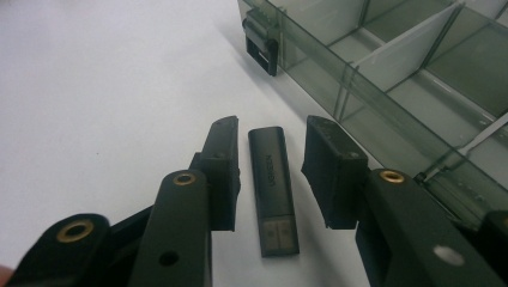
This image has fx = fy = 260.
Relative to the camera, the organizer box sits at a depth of 126 mm.
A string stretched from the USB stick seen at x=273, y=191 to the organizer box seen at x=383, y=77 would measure 77 mm.
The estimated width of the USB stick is 16 mm.
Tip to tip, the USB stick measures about 60 mm.
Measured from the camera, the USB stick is 117 mm away.
